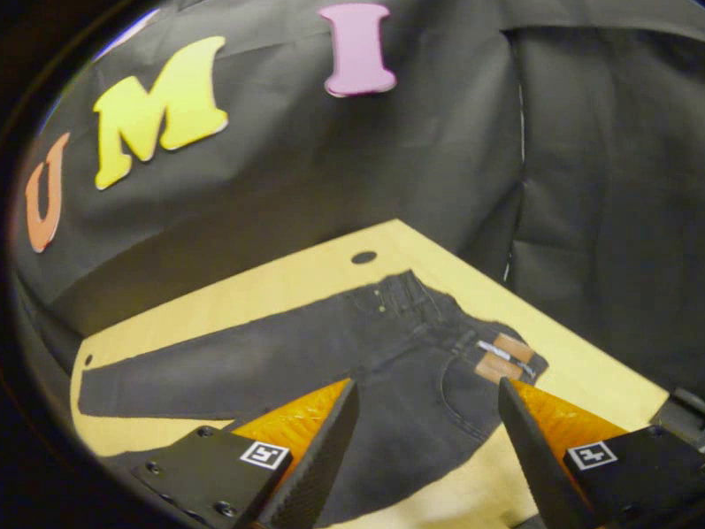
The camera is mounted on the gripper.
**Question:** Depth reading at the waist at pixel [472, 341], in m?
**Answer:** roughly 0.307 m

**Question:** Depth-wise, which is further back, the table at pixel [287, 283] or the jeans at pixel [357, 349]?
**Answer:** the table

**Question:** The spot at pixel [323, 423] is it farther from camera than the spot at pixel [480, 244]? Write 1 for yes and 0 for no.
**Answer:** 0

